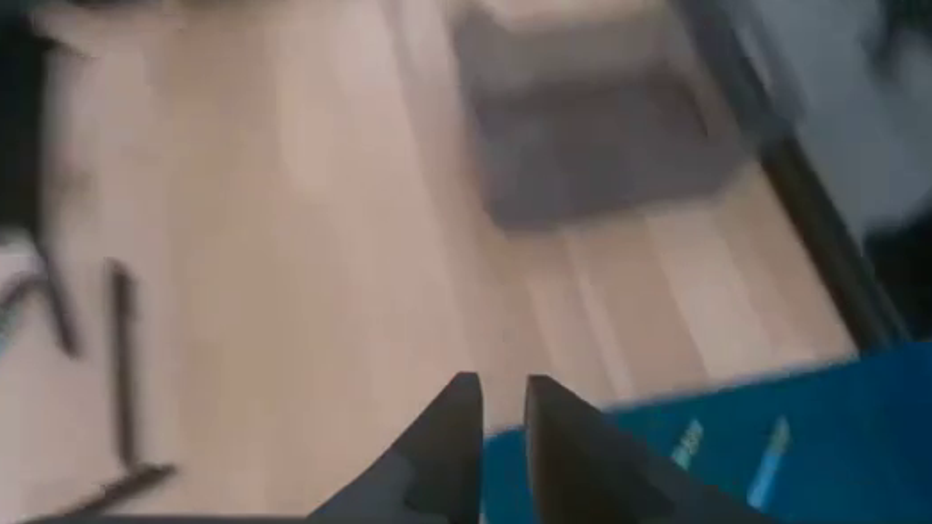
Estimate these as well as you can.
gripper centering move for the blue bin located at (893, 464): 252 mm to the right, 144 mm down.
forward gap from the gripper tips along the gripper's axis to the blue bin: 191 mm.
